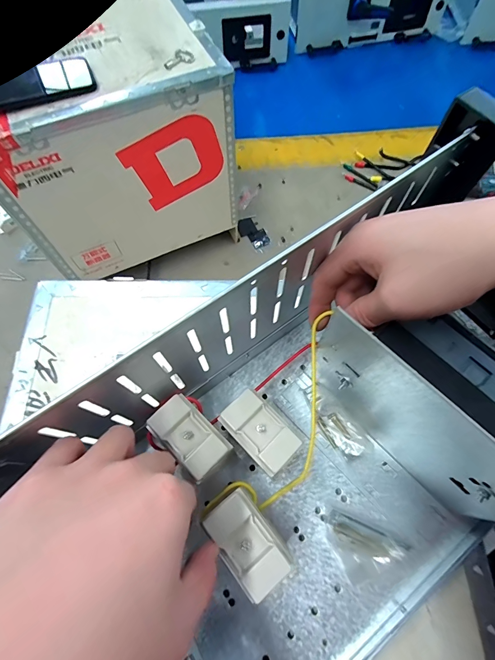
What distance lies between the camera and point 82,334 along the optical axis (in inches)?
15.16

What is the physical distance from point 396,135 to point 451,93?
64.2cm

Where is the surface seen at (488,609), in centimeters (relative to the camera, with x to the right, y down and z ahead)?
(19.8, 22.9, 28.4)

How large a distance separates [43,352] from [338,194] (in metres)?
0.95

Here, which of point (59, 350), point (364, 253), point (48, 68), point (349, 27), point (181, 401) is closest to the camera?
point (364, 253)

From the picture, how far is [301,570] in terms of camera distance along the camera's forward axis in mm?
288

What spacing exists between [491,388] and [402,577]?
6.98 inches

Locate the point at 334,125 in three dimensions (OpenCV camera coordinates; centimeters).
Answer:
(39.1, -91.7, 155.5)

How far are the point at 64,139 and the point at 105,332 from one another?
0.38 m

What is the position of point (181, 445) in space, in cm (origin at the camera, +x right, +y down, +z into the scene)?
(-4.9, 8.5, 25.6)

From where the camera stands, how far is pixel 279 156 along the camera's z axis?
1148 millimetres

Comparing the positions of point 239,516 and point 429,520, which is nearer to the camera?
point 239,516

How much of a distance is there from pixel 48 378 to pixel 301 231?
2.653 feet

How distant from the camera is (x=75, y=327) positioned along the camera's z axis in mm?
388

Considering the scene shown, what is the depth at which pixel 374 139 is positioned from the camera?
1150 millimetres

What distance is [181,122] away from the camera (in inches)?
24.32

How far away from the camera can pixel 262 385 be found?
35.0 centimetres

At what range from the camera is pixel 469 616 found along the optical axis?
0.928ft

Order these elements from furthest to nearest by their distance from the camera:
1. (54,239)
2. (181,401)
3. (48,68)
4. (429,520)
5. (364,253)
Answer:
(54,239) > (48,68) > (429,520) > (181,401) > (364,253)

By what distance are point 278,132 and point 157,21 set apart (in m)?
1.01

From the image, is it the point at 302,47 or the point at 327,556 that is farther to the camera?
the point at 302,47

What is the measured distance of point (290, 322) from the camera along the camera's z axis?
372mm

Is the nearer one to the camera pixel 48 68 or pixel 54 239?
pixel 48 68
